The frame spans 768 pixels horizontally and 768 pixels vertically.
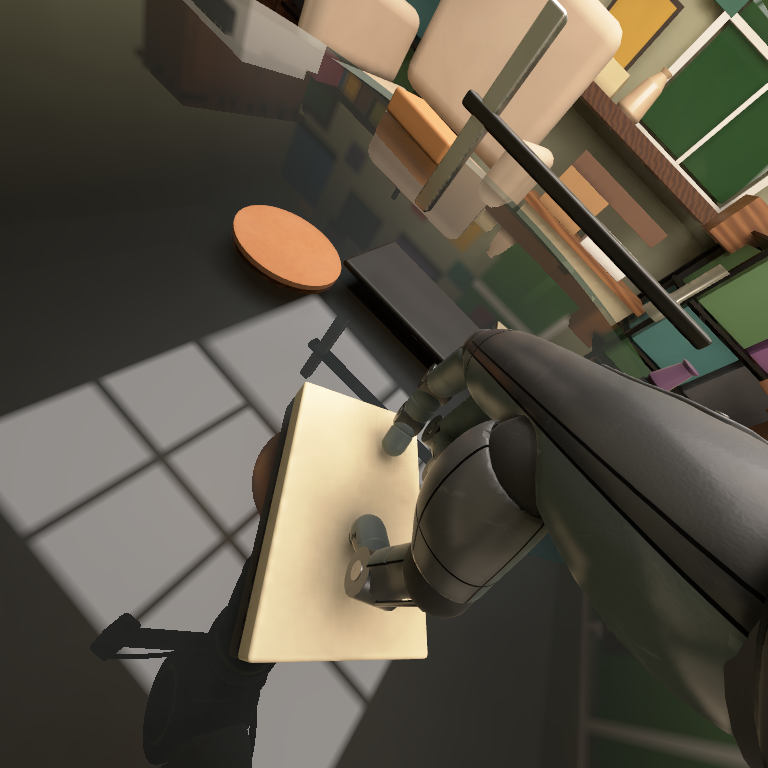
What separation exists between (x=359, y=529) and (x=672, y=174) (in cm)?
287.9

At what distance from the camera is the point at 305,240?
31.2 cm

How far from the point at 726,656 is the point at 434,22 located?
228.2 centimetres

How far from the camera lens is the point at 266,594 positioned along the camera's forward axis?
14.1 cm

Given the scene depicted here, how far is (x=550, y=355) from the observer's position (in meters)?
0.096

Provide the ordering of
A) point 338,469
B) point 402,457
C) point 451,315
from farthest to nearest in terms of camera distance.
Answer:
point 451,315 → point 402,457 → point 338,469

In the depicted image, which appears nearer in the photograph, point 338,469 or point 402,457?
point 338,469

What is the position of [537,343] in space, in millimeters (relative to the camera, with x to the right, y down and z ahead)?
(50, -13, 107)

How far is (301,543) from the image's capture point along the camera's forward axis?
0.160 meters

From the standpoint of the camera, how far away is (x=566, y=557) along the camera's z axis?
0.217 feet

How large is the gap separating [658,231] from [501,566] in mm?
2805

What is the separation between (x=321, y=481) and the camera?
18.2 cm

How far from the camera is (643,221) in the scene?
2076 mm

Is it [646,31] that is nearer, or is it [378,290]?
[378,290]

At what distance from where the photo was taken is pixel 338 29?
1244mm

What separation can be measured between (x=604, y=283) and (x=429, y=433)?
8.983 ft

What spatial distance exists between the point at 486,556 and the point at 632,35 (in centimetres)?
324.4

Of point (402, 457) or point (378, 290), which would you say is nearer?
point (402, 457)

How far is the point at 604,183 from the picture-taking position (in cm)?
207.5

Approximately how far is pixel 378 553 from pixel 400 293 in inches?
10.57

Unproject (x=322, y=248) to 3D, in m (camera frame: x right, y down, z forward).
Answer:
(-0.061, -0.134, 0.320)

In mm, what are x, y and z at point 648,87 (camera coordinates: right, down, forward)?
(1533, -1718, 1885)

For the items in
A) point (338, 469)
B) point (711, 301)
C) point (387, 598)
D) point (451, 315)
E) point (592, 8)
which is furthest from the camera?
point (711, 301)
